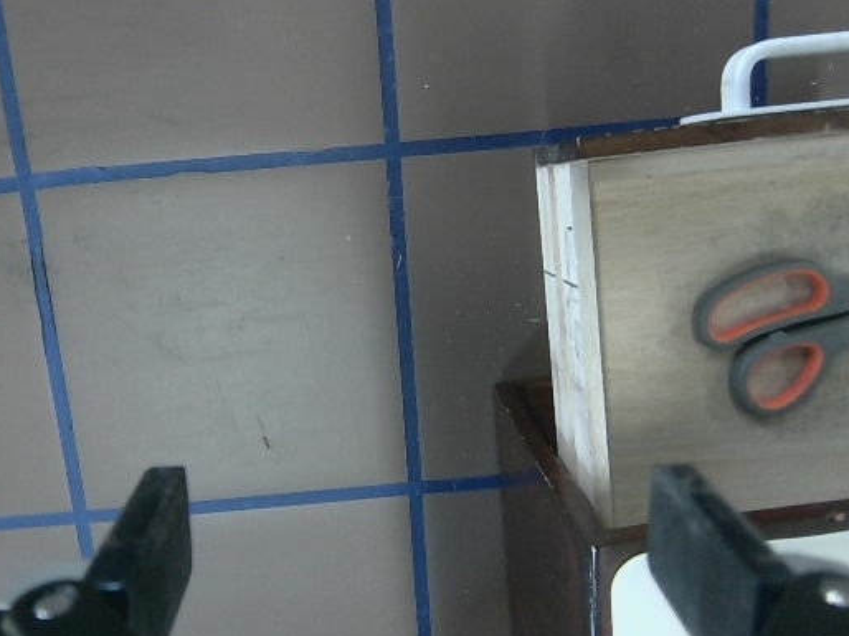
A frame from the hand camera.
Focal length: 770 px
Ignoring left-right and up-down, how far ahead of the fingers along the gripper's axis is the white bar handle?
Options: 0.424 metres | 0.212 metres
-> 0.212 metres
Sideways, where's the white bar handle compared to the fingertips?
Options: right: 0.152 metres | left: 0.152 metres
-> right: 0.152 metres
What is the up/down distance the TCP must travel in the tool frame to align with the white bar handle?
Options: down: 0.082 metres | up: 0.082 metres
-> up: 0.082 metres
